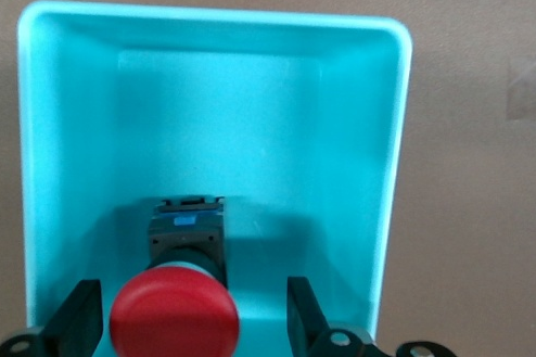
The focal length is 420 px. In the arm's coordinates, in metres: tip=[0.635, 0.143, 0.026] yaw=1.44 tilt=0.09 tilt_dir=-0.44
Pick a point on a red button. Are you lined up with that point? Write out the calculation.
Red button: at (173, 316)
Spot straight below the gripper: (195, 296)
Offset right in the image ≈ -0.002 m
Offset up in the image ≈ 0.018 m, ignoring height (the point only appears below the landing spot because of the viewpoint)
Image right, in the arm's axes = (cos(yaw), sin(yaw)) = (cos(1.44), sin(1.44)) = (0.130, 0.991)
Image up, in the arm's axes = (-sin(yaw), cos(yaw)) = (-0.991, 0.130)
Move = offset right × image right + offset up × image up = -0.002 × (0.130, 0.991) + 0.018 × (-0.991, 0.130) = (-0.018, 0.000) m
New position = tip + move = (0.635, 0.143) + (-0.018, 0.000) = (0.617, 0.143) m
Length of the move = √((-0.018)² + 0.000²) = 0.018 m
Lined up (within 0.02 m)? 0.018 < 0.02, so yes
